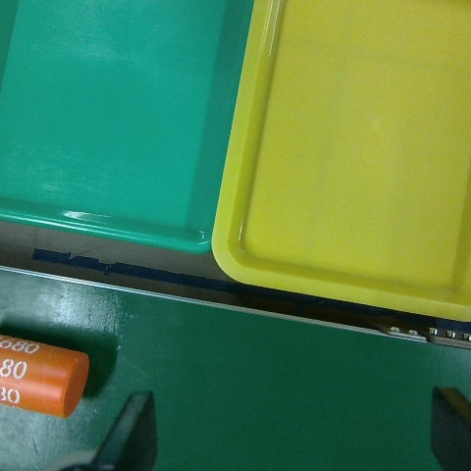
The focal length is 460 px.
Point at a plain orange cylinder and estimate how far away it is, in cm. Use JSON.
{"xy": [36, 377], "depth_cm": 32.1}
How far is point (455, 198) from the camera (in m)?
0.424
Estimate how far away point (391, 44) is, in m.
0.428
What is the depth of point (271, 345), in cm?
34.9
